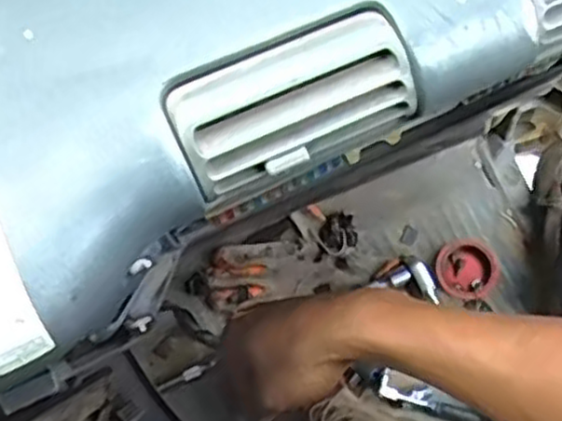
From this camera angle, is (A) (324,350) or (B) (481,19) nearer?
(B) (481,19)

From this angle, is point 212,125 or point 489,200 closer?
point 212,125

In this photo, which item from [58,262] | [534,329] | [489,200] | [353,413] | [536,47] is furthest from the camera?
[489,200]

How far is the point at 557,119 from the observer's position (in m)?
1.05

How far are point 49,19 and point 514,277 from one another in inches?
29.36

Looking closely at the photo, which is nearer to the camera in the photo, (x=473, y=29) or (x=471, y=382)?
(x=473, y=29)

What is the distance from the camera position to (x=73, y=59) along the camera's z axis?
0.33 metres

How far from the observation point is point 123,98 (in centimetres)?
32.0

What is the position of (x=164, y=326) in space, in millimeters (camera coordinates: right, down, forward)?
(-142, 142, 927)

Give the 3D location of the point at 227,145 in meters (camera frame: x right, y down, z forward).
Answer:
(-0.023, -0.028, 0.323)

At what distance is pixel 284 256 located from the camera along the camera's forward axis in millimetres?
945

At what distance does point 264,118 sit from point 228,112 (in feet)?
0.05

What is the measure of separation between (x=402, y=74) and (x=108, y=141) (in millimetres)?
130

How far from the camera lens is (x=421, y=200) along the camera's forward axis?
96.2 centimetres

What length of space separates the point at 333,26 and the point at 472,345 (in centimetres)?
19.4

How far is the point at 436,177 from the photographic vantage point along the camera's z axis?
0.97m

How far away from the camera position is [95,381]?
0.75m

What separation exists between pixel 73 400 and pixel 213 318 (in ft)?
0.76

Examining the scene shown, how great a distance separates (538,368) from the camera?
38.3 centimetres

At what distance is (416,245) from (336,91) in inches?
24.90

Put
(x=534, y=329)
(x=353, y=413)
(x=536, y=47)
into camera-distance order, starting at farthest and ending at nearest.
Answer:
1. (x=353, y=413)
2. (x=534, y=329)
3. (x=536, y=47)

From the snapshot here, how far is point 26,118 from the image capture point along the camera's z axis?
0.32 m

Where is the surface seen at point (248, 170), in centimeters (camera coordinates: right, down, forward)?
(-1.4, -1.8, 33.3)
